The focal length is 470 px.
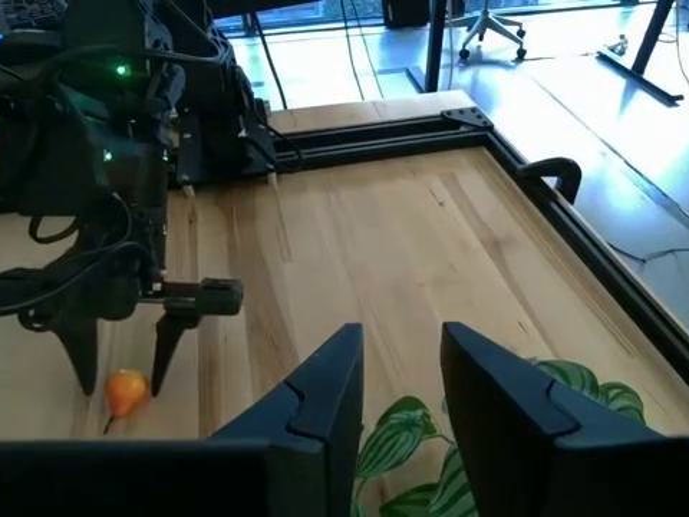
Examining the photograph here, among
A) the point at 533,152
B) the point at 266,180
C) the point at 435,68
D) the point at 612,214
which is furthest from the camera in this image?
the point at 435,68

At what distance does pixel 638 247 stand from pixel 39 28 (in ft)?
6.322

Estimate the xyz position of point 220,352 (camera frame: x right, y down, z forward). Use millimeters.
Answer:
(-112, 85, 425)

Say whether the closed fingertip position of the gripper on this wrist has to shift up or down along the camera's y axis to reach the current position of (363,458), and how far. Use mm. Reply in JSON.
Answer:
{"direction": "down", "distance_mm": 108}

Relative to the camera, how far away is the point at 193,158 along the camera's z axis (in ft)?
2.012

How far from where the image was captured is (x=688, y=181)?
6.697 feet

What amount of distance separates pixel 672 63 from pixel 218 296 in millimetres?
3708

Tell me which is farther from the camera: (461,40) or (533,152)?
(461,40)

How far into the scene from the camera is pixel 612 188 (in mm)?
2019

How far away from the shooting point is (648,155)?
2.201 m

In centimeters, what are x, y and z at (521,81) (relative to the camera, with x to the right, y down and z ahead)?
(111.0, -111.0, 285.2)

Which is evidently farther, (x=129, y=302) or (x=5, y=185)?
(x=129, y=302)

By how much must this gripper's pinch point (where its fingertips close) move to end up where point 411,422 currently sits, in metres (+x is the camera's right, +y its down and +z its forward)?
(0.027, 0.085, 0.181)

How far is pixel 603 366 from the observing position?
399 mm

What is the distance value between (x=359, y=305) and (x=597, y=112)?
2648mm

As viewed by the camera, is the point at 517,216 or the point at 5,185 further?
the point at 517,216

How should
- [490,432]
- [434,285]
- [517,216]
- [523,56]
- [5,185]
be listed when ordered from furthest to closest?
1. [523,56]
2. [517,216]
3. [434,285]
4. [5,185]
5. [490,432]

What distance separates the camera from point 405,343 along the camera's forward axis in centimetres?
42.5

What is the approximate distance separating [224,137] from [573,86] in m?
2.836

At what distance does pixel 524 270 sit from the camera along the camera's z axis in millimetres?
487

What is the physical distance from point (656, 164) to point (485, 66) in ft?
4.358

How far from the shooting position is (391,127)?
689 millimetres

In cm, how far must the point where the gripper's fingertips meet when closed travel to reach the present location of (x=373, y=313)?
34.5

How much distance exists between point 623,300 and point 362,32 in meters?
3.429

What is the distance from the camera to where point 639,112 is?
8.299 ft

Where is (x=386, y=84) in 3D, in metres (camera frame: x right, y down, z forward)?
(0.255, -1.041, 2.764)

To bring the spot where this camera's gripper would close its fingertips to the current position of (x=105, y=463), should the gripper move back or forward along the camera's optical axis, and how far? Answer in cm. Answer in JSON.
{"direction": "back", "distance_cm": 7.3}
